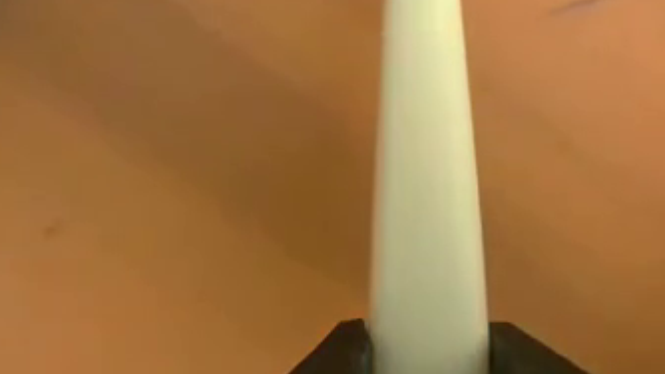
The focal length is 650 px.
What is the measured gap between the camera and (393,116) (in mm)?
106

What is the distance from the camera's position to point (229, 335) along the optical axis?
133 mm

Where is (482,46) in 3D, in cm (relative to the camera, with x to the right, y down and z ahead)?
(3.1, -2.8, 13.1)

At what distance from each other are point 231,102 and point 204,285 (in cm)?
3.7

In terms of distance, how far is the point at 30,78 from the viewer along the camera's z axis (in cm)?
12.6

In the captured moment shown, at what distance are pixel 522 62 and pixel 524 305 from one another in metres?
0.05

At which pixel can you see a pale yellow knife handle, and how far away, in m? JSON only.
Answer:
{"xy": [427, 176], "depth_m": 0.103}

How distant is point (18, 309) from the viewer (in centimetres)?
13.0

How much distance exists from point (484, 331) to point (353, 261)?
0.04 metres

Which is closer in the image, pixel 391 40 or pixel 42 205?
pixel 391 40

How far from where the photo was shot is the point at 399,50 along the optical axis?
10.7 centimetres

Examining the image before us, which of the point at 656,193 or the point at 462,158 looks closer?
the point at 462,158

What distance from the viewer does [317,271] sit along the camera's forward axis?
13.3cm

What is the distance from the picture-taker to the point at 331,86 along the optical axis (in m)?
0.13

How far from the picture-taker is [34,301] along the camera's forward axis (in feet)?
0.42

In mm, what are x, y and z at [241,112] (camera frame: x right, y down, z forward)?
(-17, -14, 129)

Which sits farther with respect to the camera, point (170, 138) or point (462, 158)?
point (170, 138)

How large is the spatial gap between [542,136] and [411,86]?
43 millimetres
